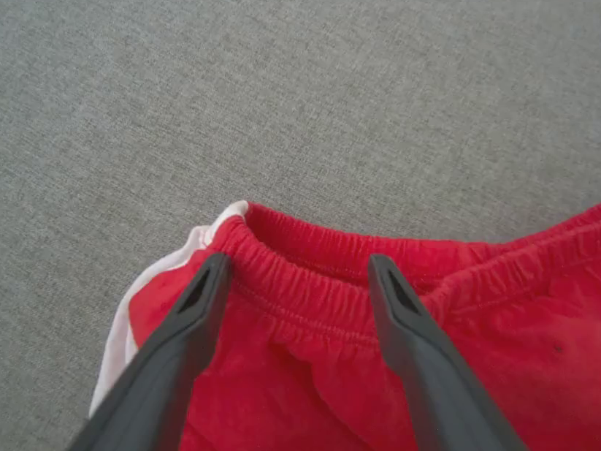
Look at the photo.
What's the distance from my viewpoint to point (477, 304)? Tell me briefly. Around 13.4 cm.
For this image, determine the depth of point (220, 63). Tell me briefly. Roughly 18.2 cm from the viewpoint.
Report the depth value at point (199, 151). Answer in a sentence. It's 16.5 cm away.
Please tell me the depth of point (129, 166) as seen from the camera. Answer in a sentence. I'd say 16.0 cm.
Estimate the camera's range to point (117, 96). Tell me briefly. Depth: 17.2 cm.
